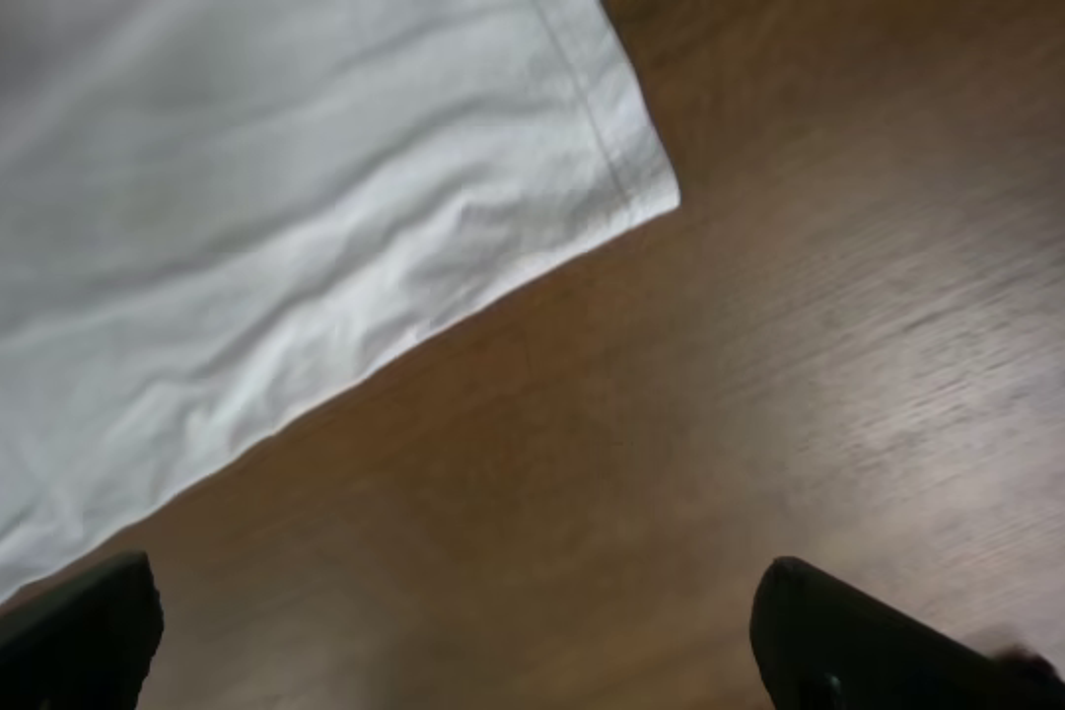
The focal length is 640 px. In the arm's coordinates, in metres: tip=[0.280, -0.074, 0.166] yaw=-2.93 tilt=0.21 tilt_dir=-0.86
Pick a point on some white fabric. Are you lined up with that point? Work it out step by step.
White fabric: at (182, 198)
Going straight down, the gripper lands at: (501, 332)
Gap right in the picture ≈ -0.135 m
Gap up in the picture ≈ 0.054 m
Picture right, in the arm's axes = (cos(yaw), sin(yaw)) = (cos(-2.93), sin(-2.93)) = (-0.978, -0.210)
Picture up, in the arm's axes = (-sin(yaw), cos(yaw)) = (0.210, -0.978)
Move = gap right × picture right + gap up × picture up = -0.135 × (-0.978, -0.210) + 0.054 × (0.210, -0.978) = (0.143, -0.024) m
Goal = tip + move = (0.280, -0.074) + (0.143, -0.024) = (0.423, -0.098) m
Distance to move = √(0.143² + (-0.024)²) = 0.145 m
Lined up (within 0.02 m)? 0.145 ≥ 0.02, so no
